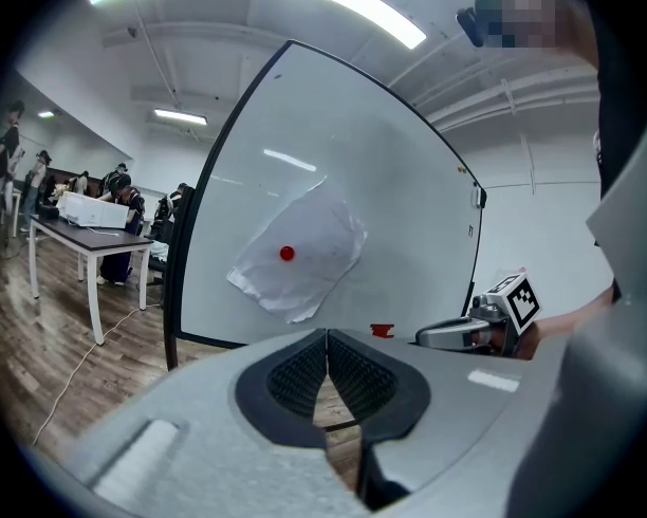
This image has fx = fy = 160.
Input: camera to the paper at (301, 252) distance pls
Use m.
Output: That's 0.355m.
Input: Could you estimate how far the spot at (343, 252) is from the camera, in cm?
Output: Roughly 38.6cm.
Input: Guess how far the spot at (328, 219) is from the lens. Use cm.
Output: It's 35.5cm away.
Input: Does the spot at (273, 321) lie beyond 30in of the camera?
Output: No.
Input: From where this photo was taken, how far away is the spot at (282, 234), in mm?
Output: Its depth is about 331mm.
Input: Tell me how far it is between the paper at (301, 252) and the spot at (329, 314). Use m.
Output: Just about 0.179m.
